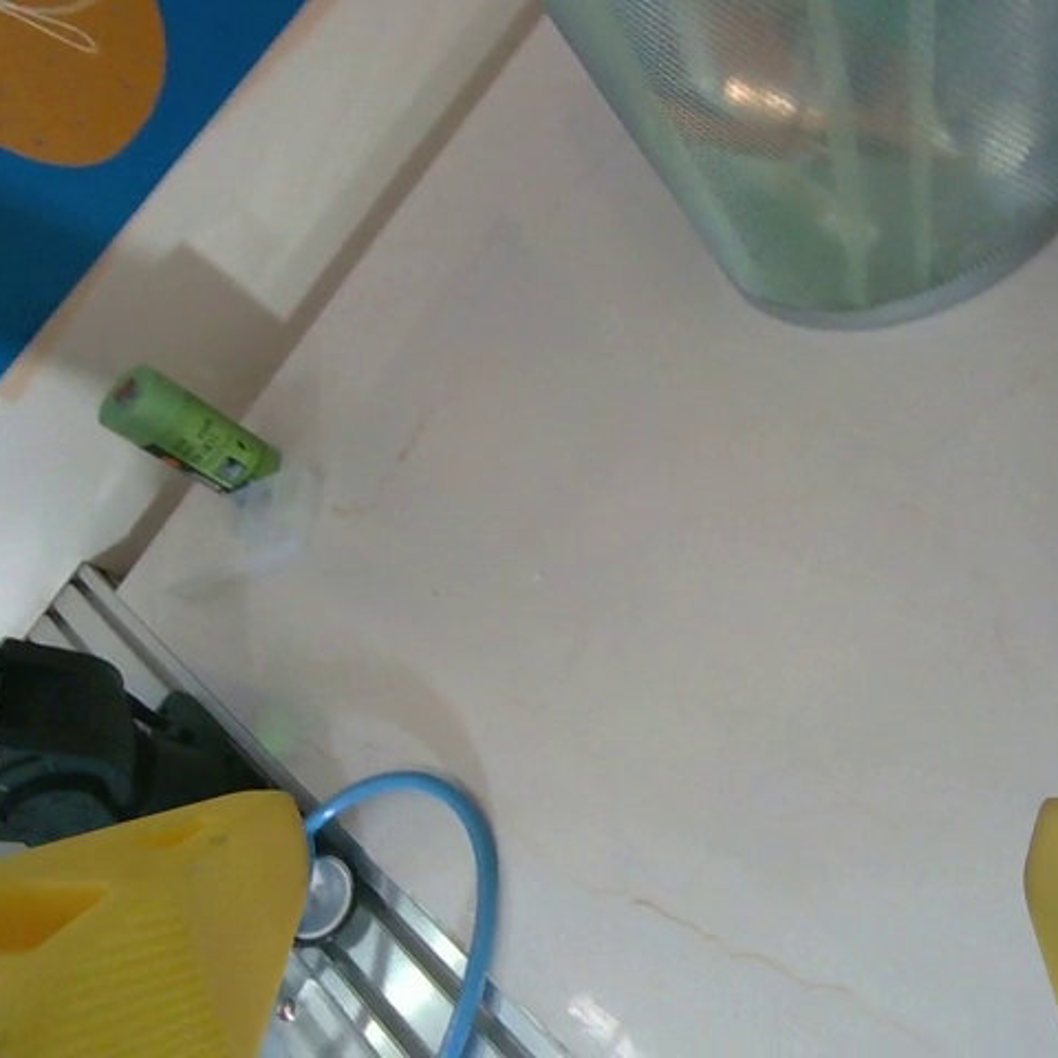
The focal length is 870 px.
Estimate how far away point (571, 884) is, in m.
0.381
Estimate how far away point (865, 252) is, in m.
0.398
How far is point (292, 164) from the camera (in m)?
0.714
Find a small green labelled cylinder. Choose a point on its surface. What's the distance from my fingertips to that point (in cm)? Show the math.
Where the fingertips would meet: pixel (667, 838), depth ≈ 9.4 cm
Small green labelled cylinder: pixel (146, 408), depth ≈ 54.9 cm
Ahead = object depth - fingertip depth = 54.9 - 9.4 = 45.5 cm
Right of the fingertips ≈ -32.6 cm
Down from the fingertips ≈ -11.0 cm
Straight-line distance = √(ahead² + right² + down²) = √(45.5² + (-32.6)² + (-11.0)²) = 57.0 cm
